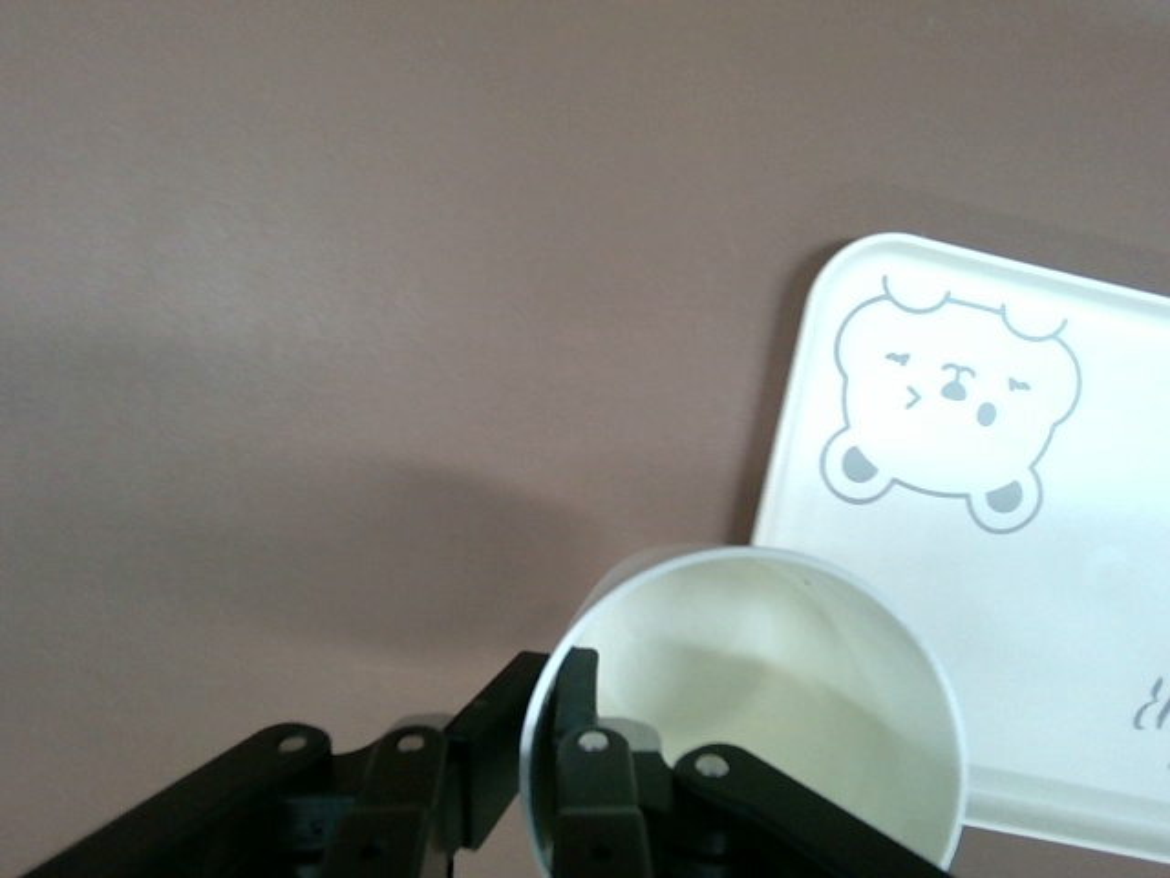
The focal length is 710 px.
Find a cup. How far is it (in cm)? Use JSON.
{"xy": [761, 650], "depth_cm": 19.6}
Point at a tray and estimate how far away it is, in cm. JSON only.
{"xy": [973, 449], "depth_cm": 28.4}
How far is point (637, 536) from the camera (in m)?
0.28
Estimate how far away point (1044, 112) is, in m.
0.28
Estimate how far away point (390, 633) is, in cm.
27.8
